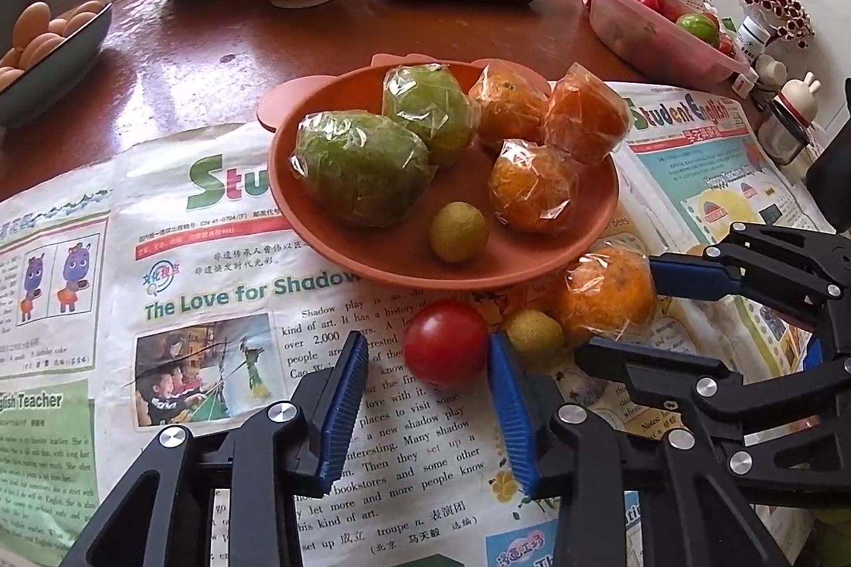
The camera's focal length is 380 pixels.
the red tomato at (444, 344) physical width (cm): 2.6
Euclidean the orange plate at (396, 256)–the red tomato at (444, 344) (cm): 4.4
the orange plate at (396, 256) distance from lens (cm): 14.0
